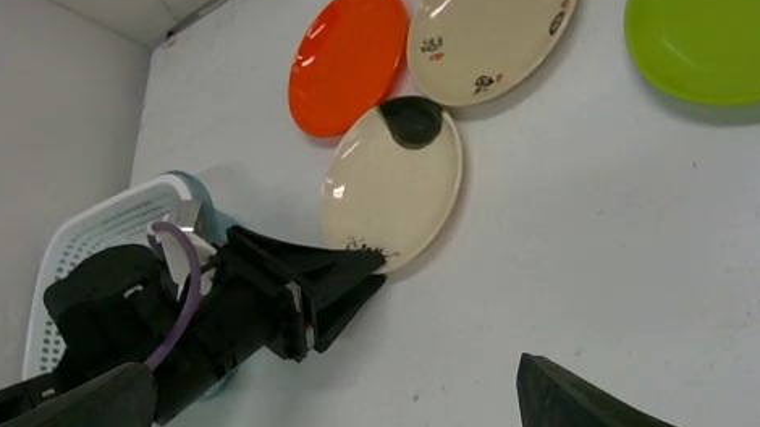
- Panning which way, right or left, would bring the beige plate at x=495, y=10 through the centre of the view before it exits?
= right
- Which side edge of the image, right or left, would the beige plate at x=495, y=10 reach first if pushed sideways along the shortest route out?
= right
